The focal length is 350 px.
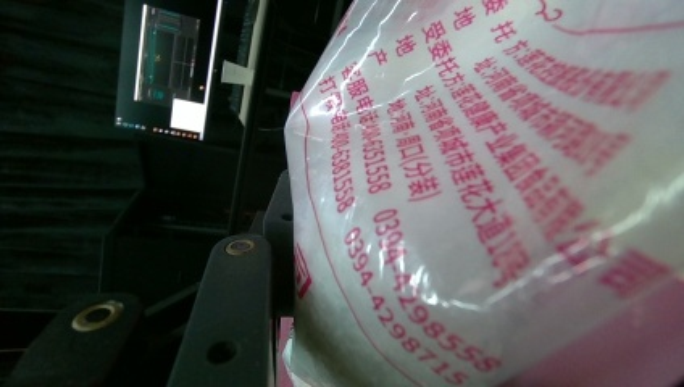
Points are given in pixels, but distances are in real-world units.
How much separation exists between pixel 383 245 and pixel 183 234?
2.070 m

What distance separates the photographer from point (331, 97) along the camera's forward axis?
10.0 centimetres

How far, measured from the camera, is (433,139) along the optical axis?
0.260ft

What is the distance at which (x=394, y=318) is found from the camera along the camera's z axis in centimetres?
6.7

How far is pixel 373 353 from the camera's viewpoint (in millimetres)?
70

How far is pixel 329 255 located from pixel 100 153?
2.827 m

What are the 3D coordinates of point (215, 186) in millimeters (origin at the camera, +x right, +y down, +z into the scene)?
(-834, -50, 2304)

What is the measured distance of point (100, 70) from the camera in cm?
223.5

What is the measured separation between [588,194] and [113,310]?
0.086 meters

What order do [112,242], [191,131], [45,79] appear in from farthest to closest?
[45,79] → [191,131] → [112,242]

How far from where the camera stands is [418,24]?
94mm

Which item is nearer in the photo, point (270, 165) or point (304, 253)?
point (304, 253)

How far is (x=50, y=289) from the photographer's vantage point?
8.157ft

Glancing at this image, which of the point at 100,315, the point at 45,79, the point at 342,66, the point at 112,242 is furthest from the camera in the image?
the point at 45,79

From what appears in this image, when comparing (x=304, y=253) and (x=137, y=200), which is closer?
(x=304, y=253)

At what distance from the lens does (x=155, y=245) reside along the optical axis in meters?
1.799

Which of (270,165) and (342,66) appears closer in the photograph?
(342,66)

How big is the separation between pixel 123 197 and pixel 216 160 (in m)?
0.798

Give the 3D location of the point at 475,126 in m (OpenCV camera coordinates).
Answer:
(0.029, -0.015, 0.077)

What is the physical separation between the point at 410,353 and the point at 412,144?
0.145ft

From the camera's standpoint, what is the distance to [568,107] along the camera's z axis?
2.69 inches

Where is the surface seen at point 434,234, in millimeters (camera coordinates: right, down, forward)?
(18, 8, 67)

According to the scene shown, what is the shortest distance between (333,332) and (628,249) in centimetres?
5.6
